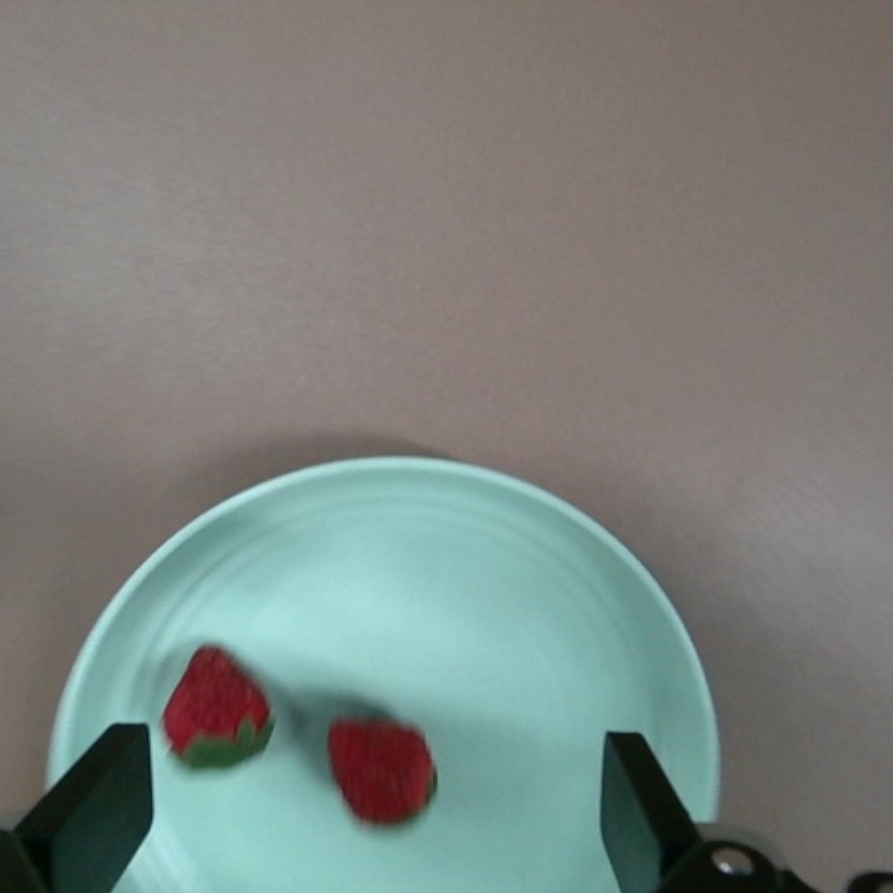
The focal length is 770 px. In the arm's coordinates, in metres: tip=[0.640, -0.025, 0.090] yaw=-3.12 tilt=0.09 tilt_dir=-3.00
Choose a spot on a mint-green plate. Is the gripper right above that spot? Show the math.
Mint-green plate: pixel (434, 593)
Going straight down, the gripper lands at: (371, 658)
Gap right in the picture: about 0.020 m
Gap up in the picture: about 0.021 m
Picture right, in the arm's axes = (cos(yaw), sin(yaw)) = (cos(-3.12), sin(-3.12)) = (-1.000, -0.022)
Picture up, in the arm's axes = (-sin(yaw), cos(yaw)) = (0.022, -1.000)
Move = gap right * picture right + gap up * picture up = 0.020 * (-1.000, -0.022) + 0.021 * (0.022, -1.000) = (-0.020, -0.021) m
Goal = tip + move = (0.640, -0.025) + (-0.020, -0.021) = (0.620, -0.046) m
Length of the move = sqrt((-0.020)^2 + (-0.021)^2) = 0.029 m
Lined up (within 0.02 m)? 0.029 >= 0.02, so no
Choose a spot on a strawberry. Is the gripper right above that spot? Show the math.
Strawberry: pixel (218, 723)
Going straight down, the gripper lands at: (371, 658)
Gap right in the picture: about -0.045 m
Gap up in the picture: about -0.010 m
Picture right, in the arm's axes = (cos(yaw), sin(yaw)) = (cos(-3.12), sin(-3.12)) = (-1.000, -0.022)
Picture up, in the arm's axes = (-sin(yaw), cos(yaw)) = (0.022, -1.000)
Move = gap right * picture right + gap up * picture up = -0.045 * (-1.000, -0.022) + (-0.010) * (0.022, -1.000) = (0.045, 0.011) m
Goal = tip + move = (0.640, -0.025) + (0.045, 0.011) = (0.685, -0.014) m
Length of the move = sqrt(0.045^2 + 0.011^2) = 0.046 m
Lined up (within 0.02 m)? 0.046 >= 0.02, so no
